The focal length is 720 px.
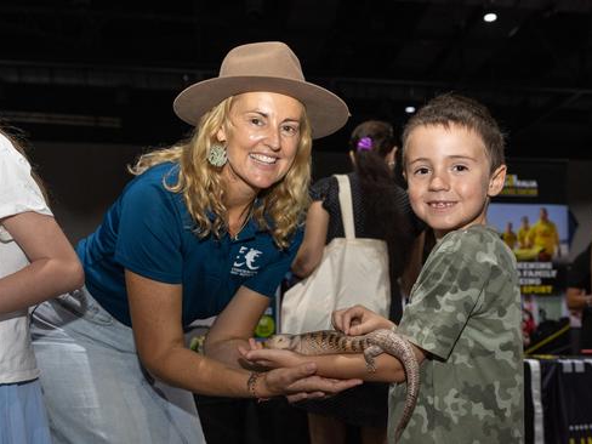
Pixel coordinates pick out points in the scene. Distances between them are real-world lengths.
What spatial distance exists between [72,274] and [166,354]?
43cm

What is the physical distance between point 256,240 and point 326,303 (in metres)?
1.16

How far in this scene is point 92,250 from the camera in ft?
7.37

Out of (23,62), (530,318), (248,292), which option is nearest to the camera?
(248,292)

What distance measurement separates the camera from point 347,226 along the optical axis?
347cm

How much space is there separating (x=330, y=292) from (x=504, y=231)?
544cm

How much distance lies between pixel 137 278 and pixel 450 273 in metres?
0.85

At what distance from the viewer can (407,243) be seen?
3499mm

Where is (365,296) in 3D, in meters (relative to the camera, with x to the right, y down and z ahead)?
(0.33, 0.35, 3.40)

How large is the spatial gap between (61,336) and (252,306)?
599 millimetres

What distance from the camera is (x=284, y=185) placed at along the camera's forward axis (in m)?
2.35

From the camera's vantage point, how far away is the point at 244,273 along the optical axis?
7.60ft

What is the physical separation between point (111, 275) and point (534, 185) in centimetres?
720

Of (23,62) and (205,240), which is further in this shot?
(23,62)

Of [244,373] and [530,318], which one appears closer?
[244,373]

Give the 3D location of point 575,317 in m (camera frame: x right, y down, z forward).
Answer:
(3.58, 1.22, 9.12)

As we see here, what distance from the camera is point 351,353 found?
1.80 m

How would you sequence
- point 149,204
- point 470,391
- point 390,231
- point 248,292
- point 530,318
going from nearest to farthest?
point 470,391 → point 149,204 → point 248,292 → point 390,231 → point 530,318

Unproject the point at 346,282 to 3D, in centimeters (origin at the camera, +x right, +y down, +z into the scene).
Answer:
(24, 28, 340)

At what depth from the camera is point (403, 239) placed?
349cm

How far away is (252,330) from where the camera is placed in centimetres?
245

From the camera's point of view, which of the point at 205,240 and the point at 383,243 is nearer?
the point at 205,240

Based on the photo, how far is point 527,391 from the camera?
4.08 m
